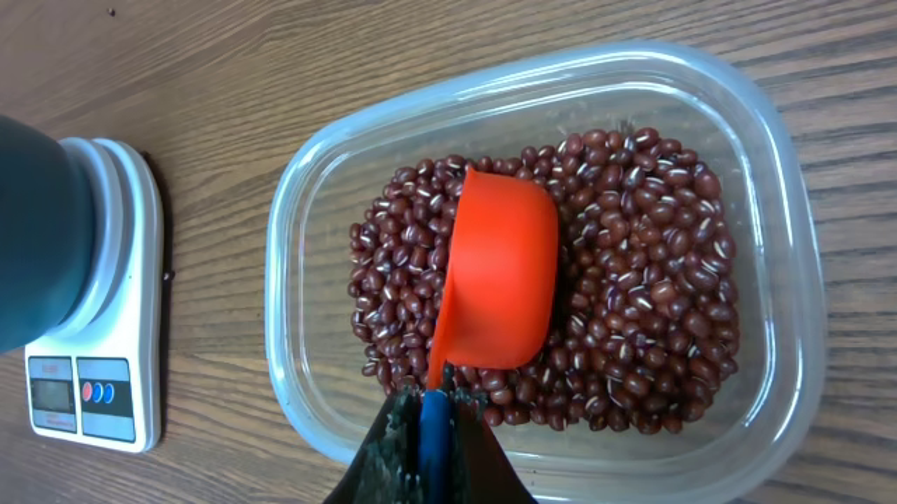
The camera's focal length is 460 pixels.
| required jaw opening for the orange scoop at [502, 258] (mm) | 30 |
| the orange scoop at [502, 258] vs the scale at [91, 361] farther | scale |
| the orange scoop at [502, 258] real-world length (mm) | 56 |
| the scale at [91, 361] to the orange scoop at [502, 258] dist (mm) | 331 |
